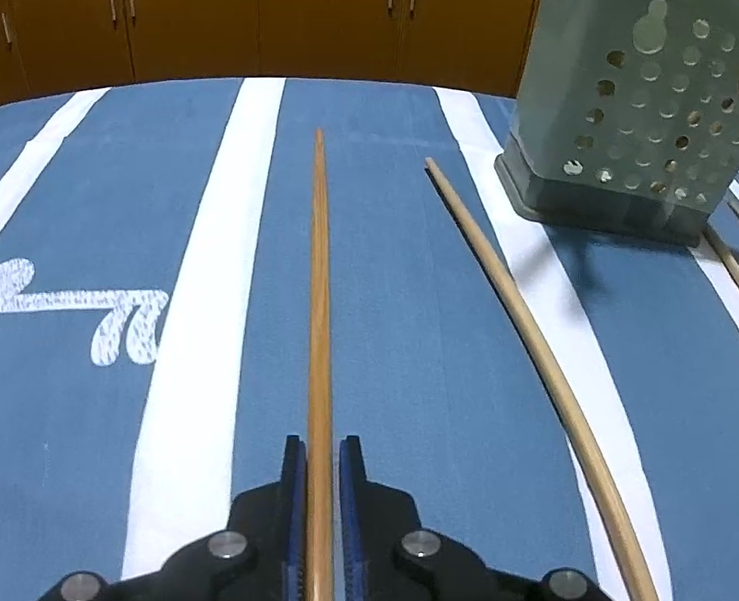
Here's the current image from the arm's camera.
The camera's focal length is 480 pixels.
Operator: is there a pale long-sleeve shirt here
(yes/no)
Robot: No
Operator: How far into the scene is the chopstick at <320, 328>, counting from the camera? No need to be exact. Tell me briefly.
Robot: 16 cm or so.
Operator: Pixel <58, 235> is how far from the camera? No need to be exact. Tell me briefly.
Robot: Approximately 18 cm.
